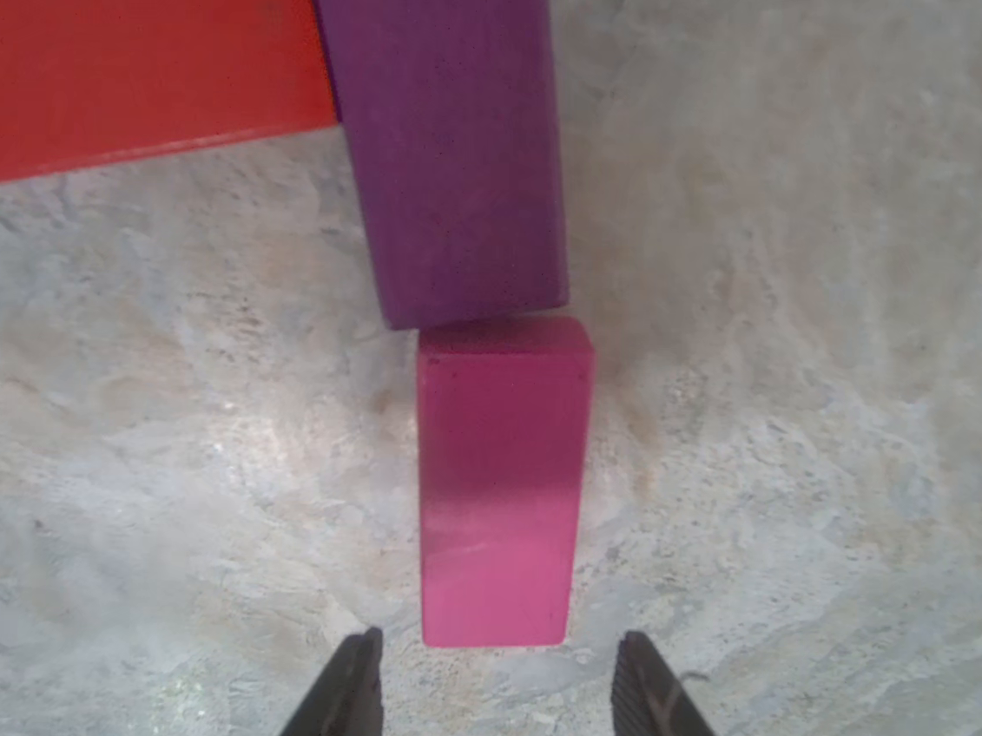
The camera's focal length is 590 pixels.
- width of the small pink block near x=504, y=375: 2.7 centimeters
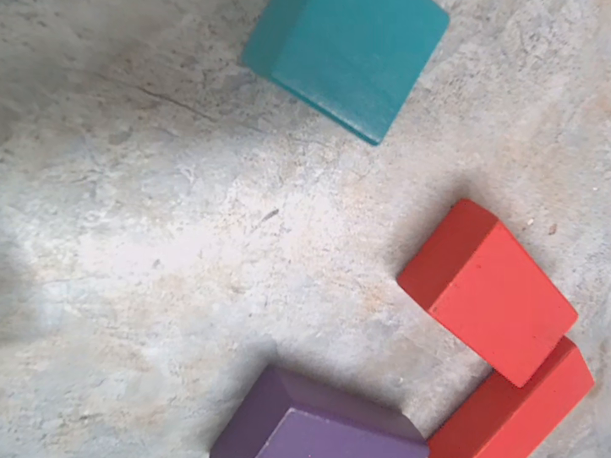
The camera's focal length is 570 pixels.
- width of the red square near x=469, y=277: 2.8 centimeters
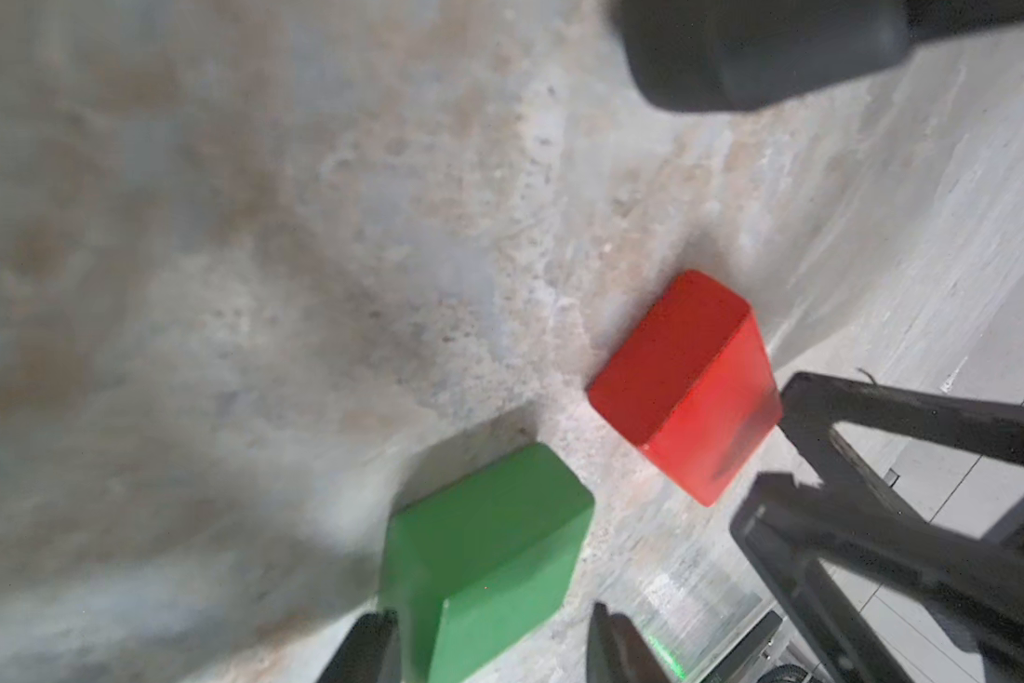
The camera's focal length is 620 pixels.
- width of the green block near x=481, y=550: 3.3 centimeters
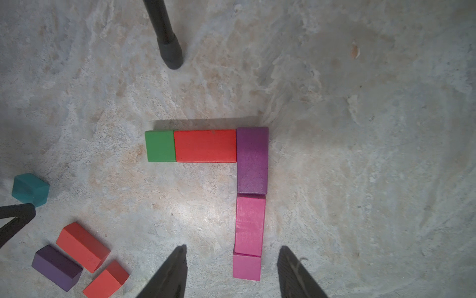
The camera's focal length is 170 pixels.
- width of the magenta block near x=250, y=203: 2.8 centimeters
